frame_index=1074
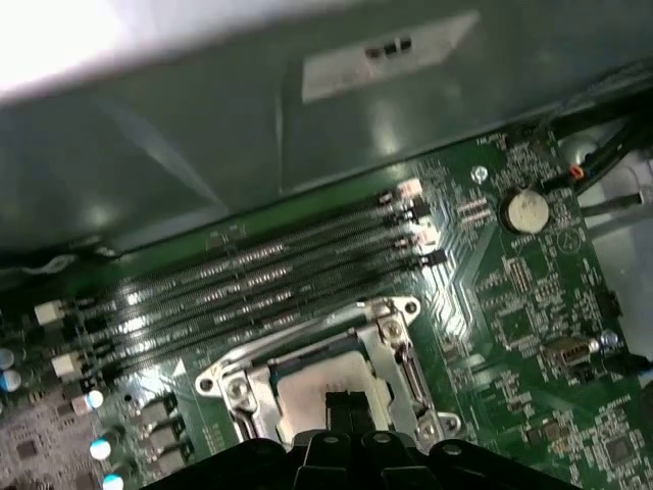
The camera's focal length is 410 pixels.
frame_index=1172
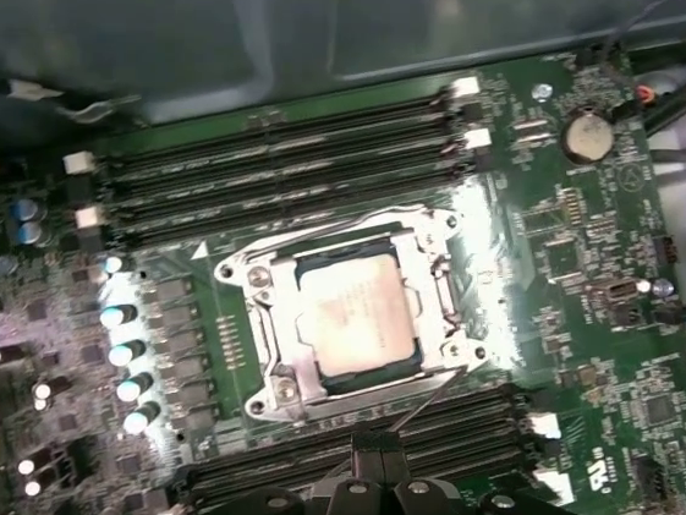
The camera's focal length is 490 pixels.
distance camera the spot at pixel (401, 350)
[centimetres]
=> 19.2 cm
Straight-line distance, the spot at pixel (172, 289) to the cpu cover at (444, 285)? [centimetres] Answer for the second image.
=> 10.7 cm
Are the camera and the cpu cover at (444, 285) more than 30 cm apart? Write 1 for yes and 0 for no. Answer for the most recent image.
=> 0
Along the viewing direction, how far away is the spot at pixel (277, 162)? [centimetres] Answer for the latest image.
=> 19.3 cm
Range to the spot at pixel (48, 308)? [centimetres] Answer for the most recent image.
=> 18.8 cm
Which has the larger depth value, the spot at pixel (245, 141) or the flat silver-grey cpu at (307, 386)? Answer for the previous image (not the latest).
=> the flat silver-grey cpu at (307, 386)
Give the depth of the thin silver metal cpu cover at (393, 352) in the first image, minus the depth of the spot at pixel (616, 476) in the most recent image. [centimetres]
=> -3.2 cm
